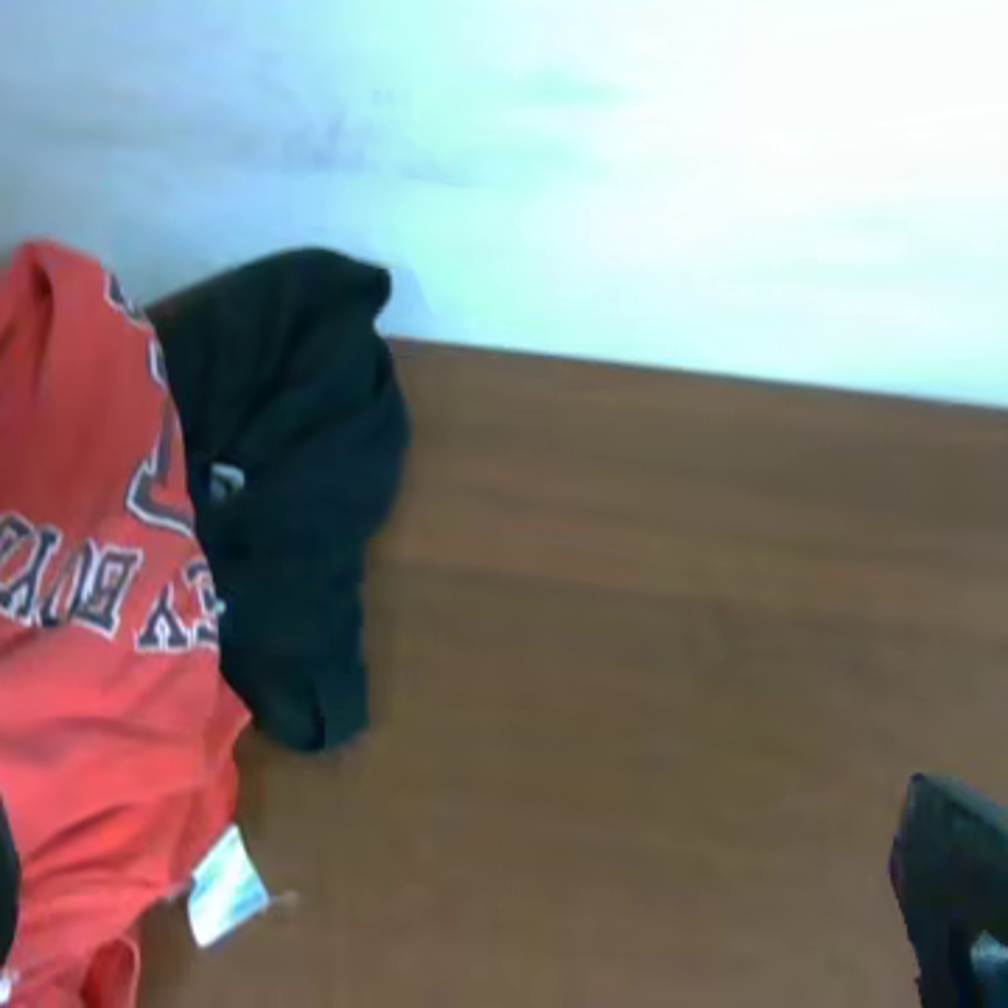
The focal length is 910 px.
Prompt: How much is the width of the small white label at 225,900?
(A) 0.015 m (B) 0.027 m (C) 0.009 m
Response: B

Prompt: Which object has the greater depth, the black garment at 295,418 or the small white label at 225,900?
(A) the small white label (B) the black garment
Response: B

